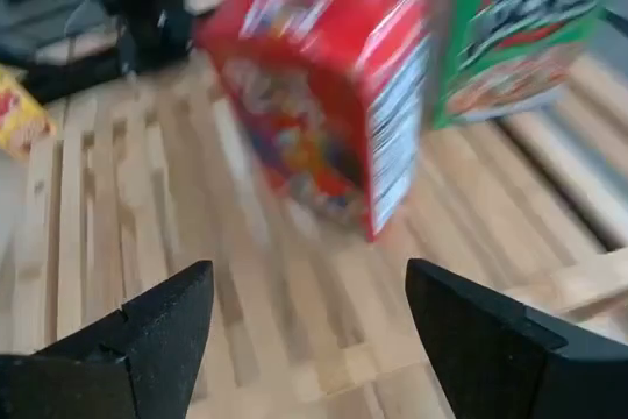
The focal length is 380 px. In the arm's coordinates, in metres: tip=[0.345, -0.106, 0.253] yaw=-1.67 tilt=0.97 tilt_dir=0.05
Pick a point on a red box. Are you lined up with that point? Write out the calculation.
Red box: at (319, 62)
Spot straight below the gripper: (337, 351)
Offset right in the image ≈ 0.008 m, ignoring height (the point only appears left of the landing spot because of the viewpoint)
Offset up in the image ≈ 0.058 m
Image right, in the arm's axes = (cos(yaw), sin(yaw)) = (cos(-1.67), sin(-1.67)) = (-0.099, -0.995)
Image up, in the arm's axes = (-sin(yaw), cos(yaw)) = (0.995, -0.099)
Move = offset right × image right + offset up × image up = 0.008 × (-0.099, -0.995) + 0.058 × (0.995, -0.099) = (0.057, -0.014) m
Goal = tip + move = (0.345, -0.106) + (0.057, -0.014) = (0.402, -0.120) m
Length of the move = √(0.057² + (-0.014)²) = 0.059 m
Lined up (within 0.02 m)? 0.059 ≥ 0.02, so no
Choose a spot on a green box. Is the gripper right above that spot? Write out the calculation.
Green box: at (509, 45)
Spot straight below the gripper: (337, 351)
Offset right in the image ≈ 0.102 m
Offset up in the image ≈ 0.129 m
Image right, in the arm's axes = (cos(yaw), sin(yaw)) = (cos(-1.67), sin(-1.67)) = (-0.099, -0.995)
Image up, in the arm's axes = (-sin(yaw), cos(yaw)) = (0.995, -0.099)
Move = offset right × image right + offset up × image up = 0.102 × (-0.099, -0.995) + 0.129 × (0.995, -0.099) = (0.118, -0.114) m
Goal = tip + move = (0.345, -0.106) + (0.118, -0.114) = (0.463, -0.220) m
Length of the move = √(0.118² + (-0.114)²) = 0.164 m
Lined up (within 0.02 m)? 0.164 ≥ 0.02, so no
